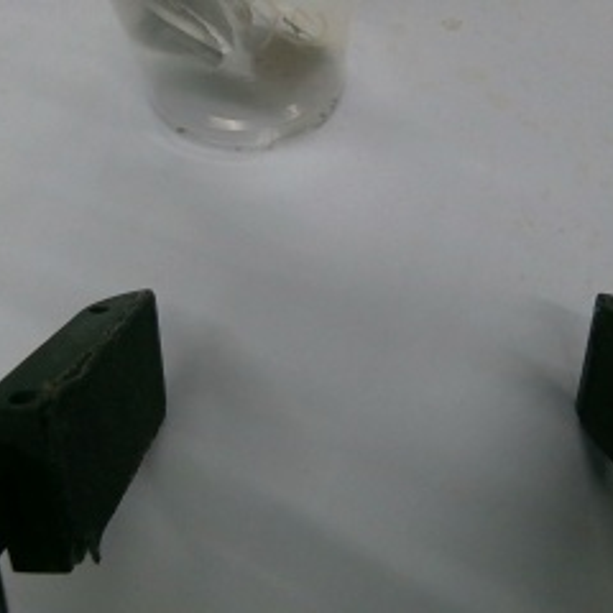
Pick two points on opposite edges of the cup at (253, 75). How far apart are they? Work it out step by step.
True size ≈ 5.0 cm
Edge pixels: (146, 75), (343, 75)
Size in pixels = 343 - 146 = 197 px
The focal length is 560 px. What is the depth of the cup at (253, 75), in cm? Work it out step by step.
Depth = focal length × true size / size in pixels = 560 × 5.0 / 197 = 14.2 cm
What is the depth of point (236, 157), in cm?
13.1
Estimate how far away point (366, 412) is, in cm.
10.3
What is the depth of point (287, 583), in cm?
9.0
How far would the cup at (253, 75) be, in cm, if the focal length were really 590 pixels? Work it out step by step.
Depth = focal length × true size / size in pixels = 590 × 5.0 / 197 = 15.0 cm
